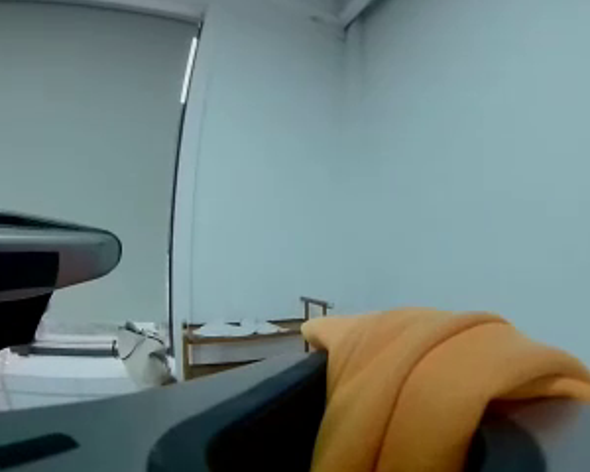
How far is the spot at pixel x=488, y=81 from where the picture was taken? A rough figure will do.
Depth: 91 cm.
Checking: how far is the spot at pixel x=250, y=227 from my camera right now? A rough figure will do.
Looks like 165 cm.
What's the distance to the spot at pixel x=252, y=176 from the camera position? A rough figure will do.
Around 165 cm.
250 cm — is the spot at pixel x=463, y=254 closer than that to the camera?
Yes.
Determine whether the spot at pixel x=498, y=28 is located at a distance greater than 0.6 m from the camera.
Yes.
